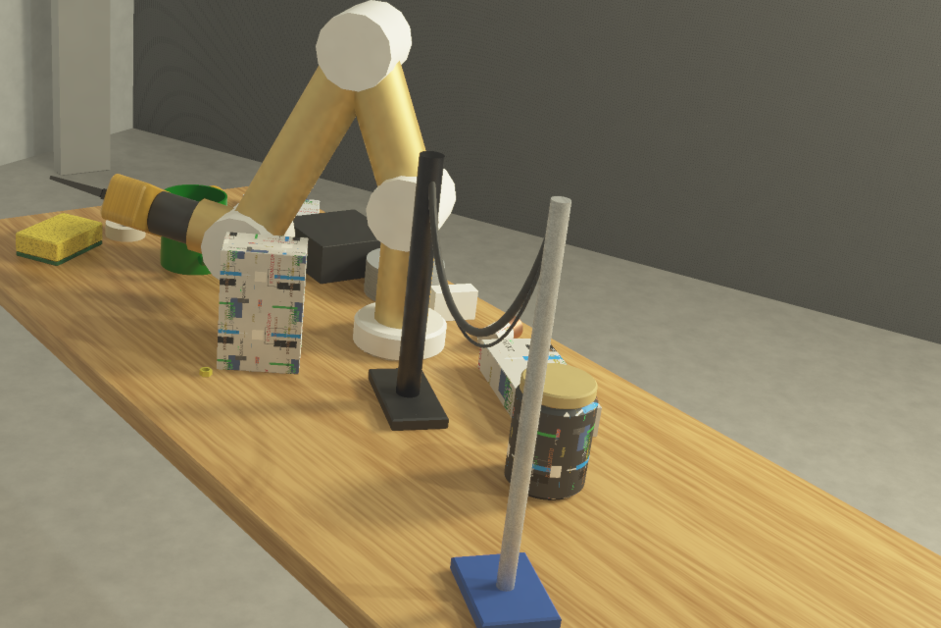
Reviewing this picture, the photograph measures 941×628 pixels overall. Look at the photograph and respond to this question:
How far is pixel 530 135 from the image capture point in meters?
4.358

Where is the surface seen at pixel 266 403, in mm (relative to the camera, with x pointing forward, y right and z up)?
(1455, -232, -102)

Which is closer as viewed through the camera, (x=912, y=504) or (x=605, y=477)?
(x=605, y=477)

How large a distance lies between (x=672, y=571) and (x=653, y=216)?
3098mm

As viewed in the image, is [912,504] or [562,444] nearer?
[562,444]

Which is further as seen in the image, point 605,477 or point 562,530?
point 605,477

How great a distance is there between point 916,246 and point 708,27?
925 mm

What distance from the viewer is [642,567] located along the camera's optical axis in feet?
4.054

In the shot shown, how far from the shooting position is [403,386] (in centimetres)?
147.0

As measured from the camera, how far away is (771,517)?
1.348 meters

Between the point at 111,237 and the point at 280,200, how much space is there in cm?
41.4

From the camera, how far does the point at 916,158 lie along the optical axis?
3.822m

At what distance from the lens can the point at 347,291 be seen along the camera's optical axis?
1779 millimetres

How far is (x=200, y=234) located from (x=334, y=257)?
24.1 cm

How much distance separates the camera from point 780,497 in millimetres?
1388

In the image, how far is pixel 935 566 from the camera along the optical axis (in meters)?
1.296

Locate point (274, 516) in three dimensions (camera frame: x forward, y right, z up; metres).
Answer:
(1.246, -0.190, -0.197)
